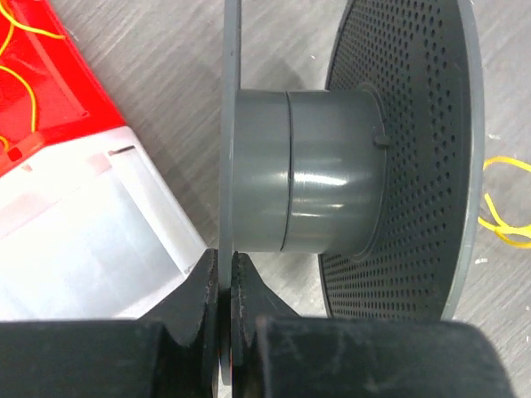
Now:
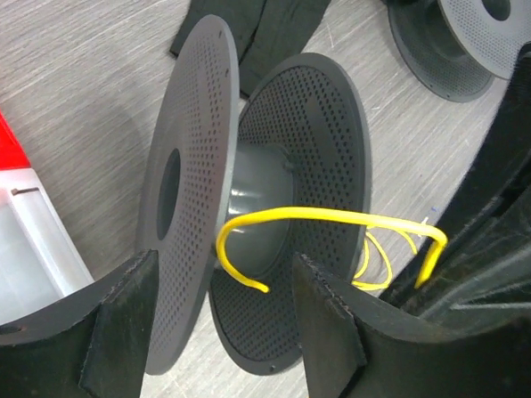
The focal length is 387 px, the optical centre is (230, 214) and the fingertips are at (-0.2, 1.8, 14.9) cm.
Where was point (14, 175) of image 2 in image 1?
[111, 136]
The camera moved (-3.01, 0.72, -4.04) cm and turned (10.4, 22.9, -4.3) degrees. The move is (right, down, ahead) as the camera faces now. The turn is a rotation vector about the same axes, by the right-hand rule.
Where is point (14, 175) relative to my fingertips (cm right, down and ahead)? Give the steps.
In image 1: (111, 136)
Lens distortion: small
Without the rotation = (111, 136) rotated by (-10.4, -22.9, 4.3) degrees = (-83, 181)
Parallax in x = -83 - 14 = -97 px
Pixels from centre = -83 - 230 = -313 px
Depth = (focal length · move right - pixels from centre · move ahead) / parallax = (387 · (-3.01) - (-313) · (-4.04)) / (-97) = (-1164.87 - 1264.52) / (-97) = -2429.39 / (-97) = 25.0 cm
Right of the camera = (x - centre x) · depth / focal length = (14 - 230) · 25.0 / 387 = -14.0 cm
Down from the camera = (y - centre y) · depth / focal length = (175 - 214) · 25.0 / 387 = -2.5 cm
Offset = (right, down, depth) - fingertips = (-14.0, -2.5, 25.0) - (-0.2, 1.8, 14.9) = (-13.8, -4.3, 10.1) cm
Is that point where the fingertips would close? no
